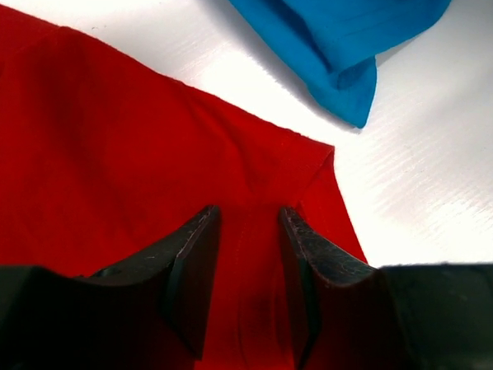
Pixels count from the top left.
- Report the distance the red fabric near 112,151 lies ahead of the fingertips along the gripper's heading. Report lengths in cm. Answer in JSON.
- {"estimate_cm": 2.0}
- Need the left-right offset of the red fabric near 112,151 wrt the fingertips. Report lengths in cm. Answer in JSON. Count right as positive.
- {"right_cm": -6.2}
